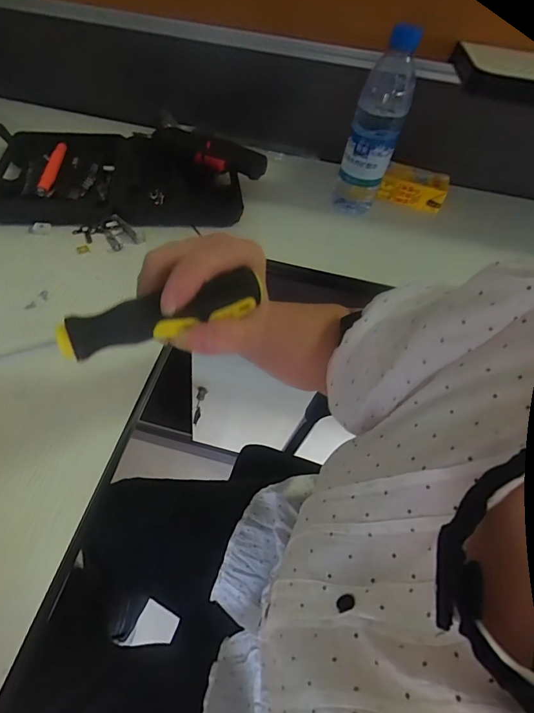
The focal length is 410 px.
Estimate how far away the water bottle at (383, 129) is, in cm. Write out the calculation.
Edge pixels: (412, 25), (344, 211)
Physical size ≈ 25.8 cm
Apparent size = √((412 - 344)² + (211 - 25)²) = 198 px
Depth = focal length × physical size / apparent size = 410 × 25.8 / 198 = 53.4 cm
